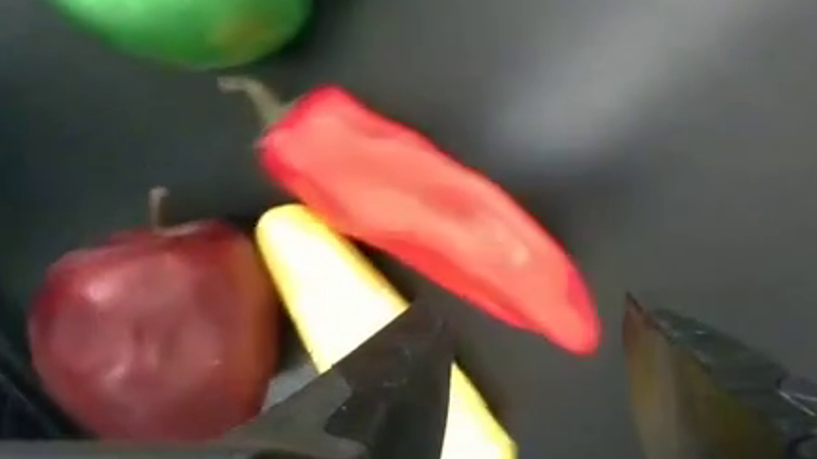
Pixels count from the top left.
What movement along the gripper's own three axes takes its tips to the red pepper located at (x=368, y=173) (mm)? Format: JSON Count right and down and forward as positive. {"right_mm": -46, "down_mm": -2, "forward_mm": 83}
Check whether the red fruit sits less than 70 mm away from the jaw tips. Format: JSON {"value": false}
